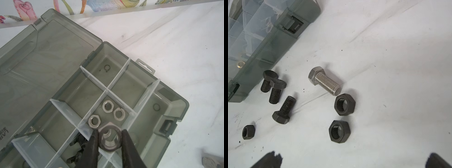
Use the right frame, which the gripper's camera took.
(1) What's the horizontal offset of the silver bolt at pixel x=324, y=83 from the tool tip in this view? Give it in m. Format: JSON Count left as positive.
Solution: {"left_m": 0.032}
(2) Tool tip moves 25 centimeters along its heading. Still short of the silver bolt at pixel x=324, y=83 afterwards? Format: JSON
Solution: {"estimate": false}
